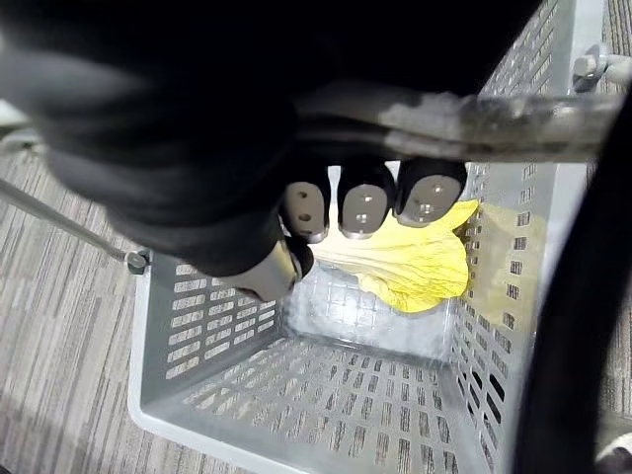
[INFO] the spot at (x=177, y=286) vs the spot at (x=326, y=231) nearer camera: the spot at (x=326, y=231)
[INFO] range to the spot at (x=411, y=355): 13 inches
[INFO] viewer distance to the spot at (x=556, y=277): 4 inches
